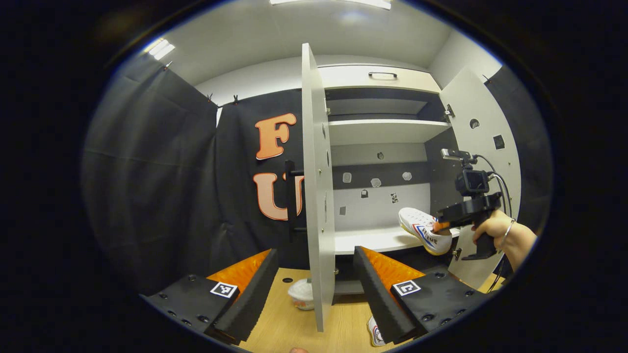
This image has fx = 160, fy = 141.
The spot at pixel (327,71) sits 53.6 centimeters from the camera.
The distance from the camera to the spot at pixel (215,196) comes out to 105.9 centimeters.
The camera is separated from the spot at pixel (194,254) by 70.3 centimeters.
